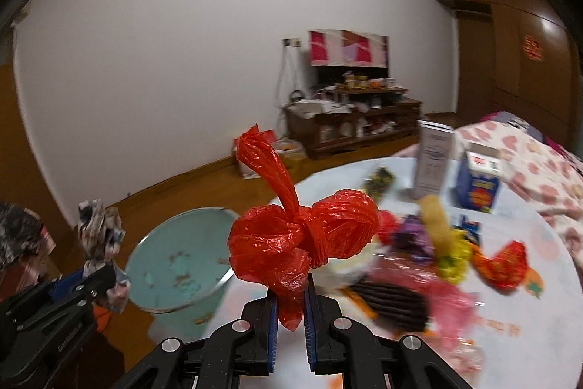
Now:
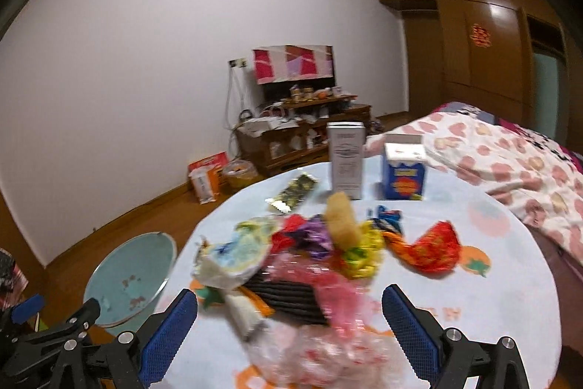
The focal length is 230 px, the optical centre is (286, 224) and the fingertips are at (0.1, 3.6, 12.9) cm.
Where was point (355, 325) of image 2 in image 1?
[458, 335]
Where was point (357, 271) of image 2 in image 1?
[448, 279]
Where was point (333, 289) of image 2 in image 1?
[448, 300]
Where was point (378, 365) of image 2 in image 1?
[471, 374]
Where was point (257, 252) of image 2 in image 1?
[364, 251]
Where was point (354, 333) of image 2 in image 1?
[456, 343]
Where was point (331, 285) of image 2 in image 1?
[446, 296]
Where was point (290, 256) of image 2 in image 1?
[394, 258]
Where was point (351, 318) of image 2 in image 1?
[456, 329]
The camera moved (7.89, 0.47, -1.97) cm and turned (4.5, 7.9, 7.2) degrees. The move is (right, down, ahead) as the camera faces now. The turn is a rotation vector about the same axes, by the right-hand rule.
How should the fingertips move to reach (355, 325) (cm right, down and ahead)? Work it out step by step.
Match in image 1: (458, 335)
Lens distortion: too large to triangulate
Estimated depth: about 16.4 cm
Right of the camera: about 5.4 cm
Down from the camera: about 8.0 cm
From the fingertips = (right, down, depth) - fingertips = (5.4, 8.0, 16.4) - (0.1, 3.6, 12.9) = (5.3, 4.4, 3.5) cm
Would the fingertips close on that exact spot? no
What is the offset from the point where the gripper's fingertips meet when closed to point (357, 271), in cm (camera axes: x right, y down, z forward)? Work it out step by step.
Match in image 1: (448, 279)
Lens distortion: too large to triangulate
Estimated depth: about 24.5 cm
Right of the camera: about 8.0 cm
Down from the camera: about 5.2 cm
From the fingertips = (right, down, depth) - fingertips = (8.0, 5.2, 24.5) - (0.1, 3.6, 12.9) = (7.9, 1.6, 11.6) cm
Would the fingertips close on that exact spot? no
